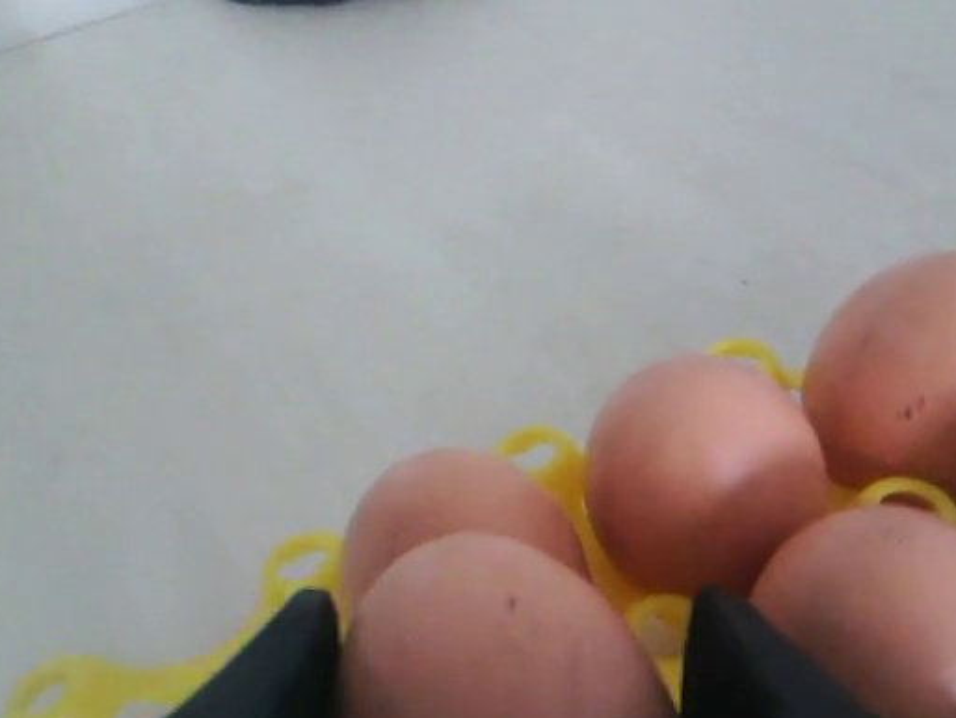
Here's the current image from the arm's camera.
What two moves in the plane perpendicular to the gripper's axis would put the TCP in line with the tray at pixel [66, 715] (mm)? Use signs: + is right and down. [-77, +33]
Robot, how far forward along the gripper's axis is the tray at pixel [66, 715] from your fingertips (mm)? 30
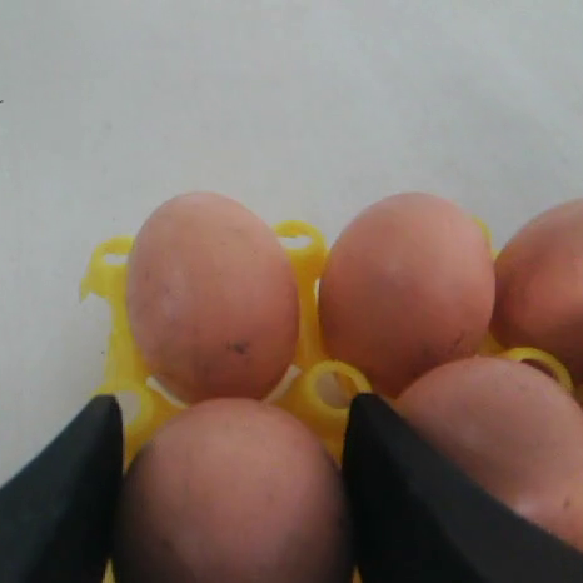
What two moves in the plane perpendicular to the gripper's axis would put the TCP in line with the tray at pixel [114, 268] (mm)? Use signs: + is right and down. [-33, -14]
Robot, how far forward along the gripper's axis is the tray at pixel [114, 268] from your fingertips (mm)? 60
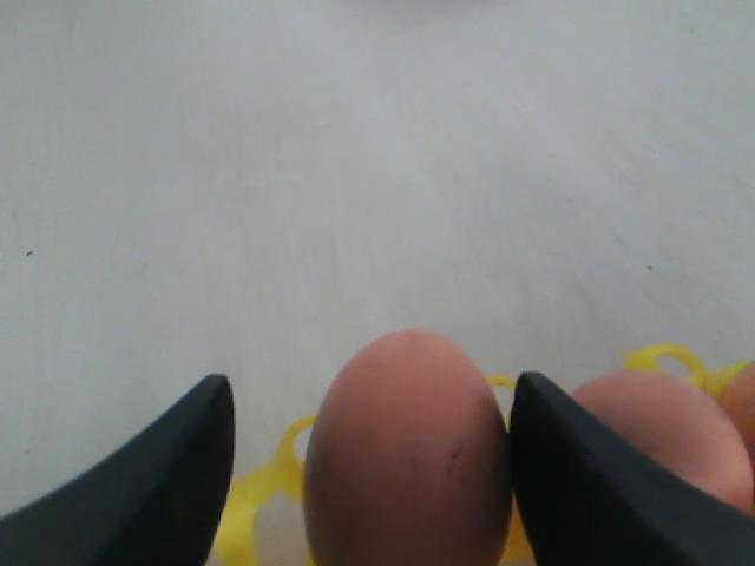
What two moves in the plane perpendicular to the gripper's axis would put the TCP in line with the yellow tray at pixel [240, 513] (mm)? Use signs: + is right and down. [-32, +35]
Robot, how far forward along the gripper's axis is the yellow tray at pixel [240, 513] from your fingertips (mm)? 10
